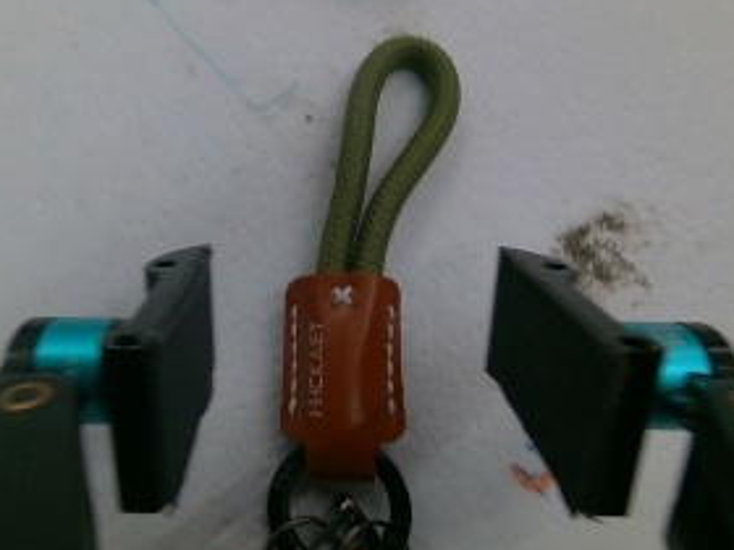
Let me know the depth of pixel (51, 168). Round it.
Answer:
about 12 cm
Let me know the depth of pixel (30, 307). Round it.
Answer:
about 11 cm
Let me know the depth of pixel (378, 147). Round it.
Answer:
about 14 cm
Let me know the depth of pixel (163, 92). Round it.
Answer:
about 13 cm
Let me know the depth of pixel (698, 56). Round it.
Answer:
about 16 cm
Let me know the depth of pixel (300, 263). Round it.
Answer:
about 12 cm
